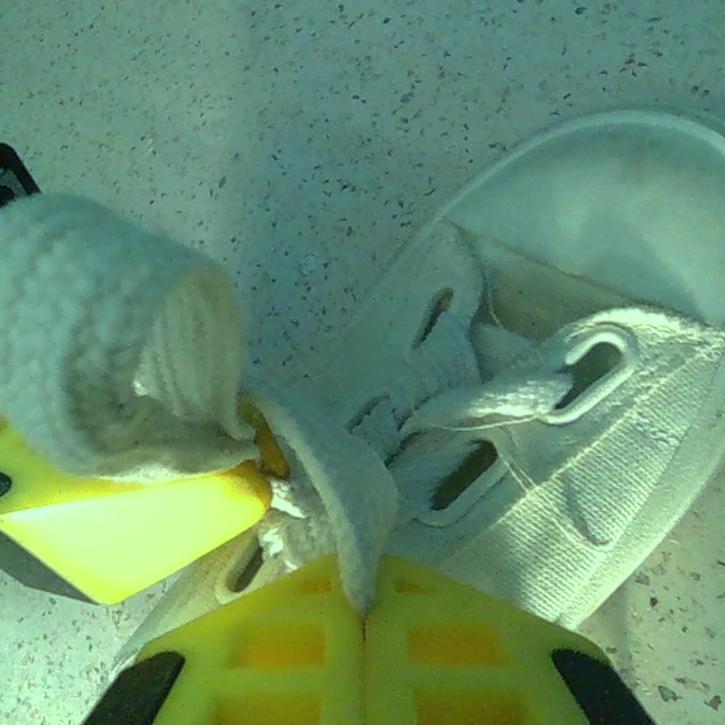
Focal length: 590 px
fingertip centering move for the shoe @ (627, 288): 53 millimeters right, 34 millimeters up
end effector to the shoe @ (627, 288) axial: 46 millimeters
